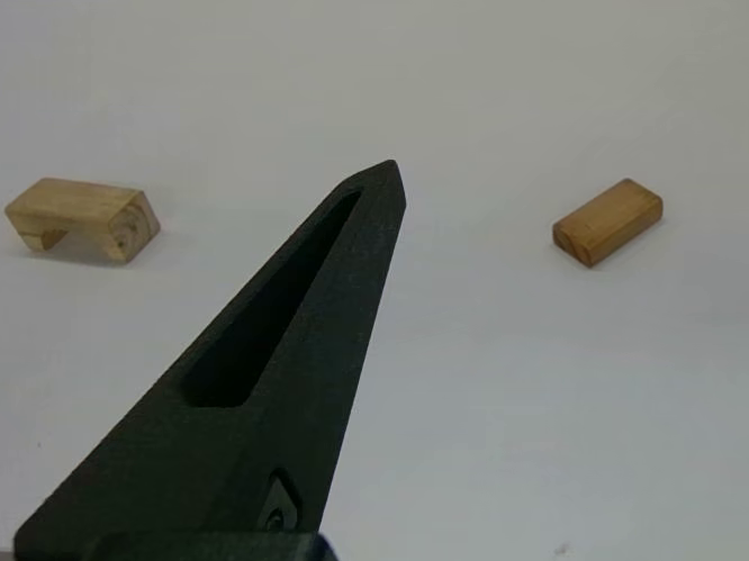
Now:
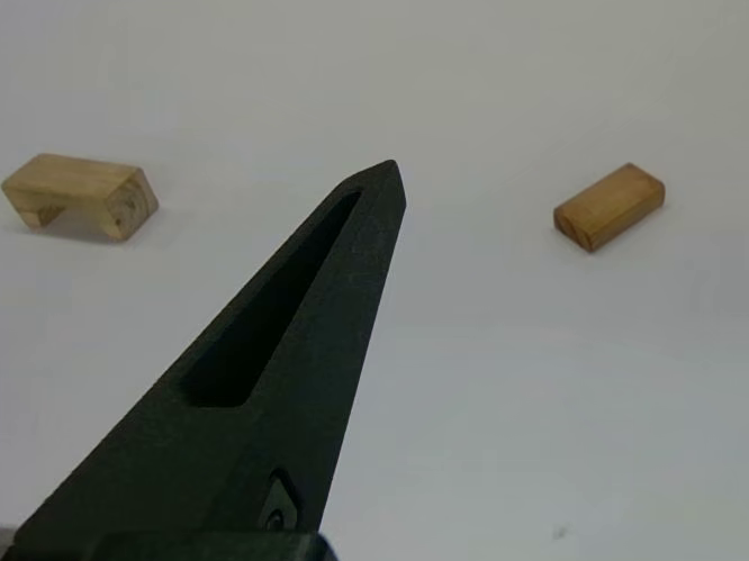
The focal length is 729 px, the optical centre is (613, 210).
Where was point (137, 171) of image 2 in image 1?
[139, 194]
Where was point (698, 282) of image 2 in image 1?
[697, 295]
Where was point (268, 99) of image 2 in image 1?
[267, 120]
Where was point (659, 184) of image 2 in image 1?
[657, 199]
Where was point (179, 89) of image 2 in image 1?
[179, 111]
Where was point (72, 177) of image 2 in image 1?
[73, 200]
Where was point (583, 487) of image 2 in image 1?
[584, 502]
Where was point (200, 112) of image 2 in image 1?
[200, 134]
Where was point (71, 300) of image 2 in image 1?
[72, 323]
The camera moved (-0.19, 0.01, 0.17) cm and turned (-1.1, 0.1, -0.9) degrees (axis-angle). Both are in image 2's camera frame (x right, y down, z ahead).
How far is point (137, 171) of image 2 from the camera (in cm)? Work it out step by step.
Same point in image 1: (139, 194)
Lens distortion: small
With the camera's turn undone = (139, 194) rotated by (1.1, -0.1, 0.9) degrees = (137, 172)
Shift in y = 172 − 171 = 1 px, too small to triangulate
Depth by eye ≈ 37.2 cm
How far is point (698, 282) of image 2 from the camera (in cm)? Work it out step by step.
Same point in image 1: (697, 295)
Lens distortion: small
With the camera's turn undone = (697, 295) rotated by (1.1, -0.1, 0.9) degrees = (694, 282)
Shift in x = 694 − 698 = -4 px, too small to triangulate
Depth by eye ≈ 36.7 cm
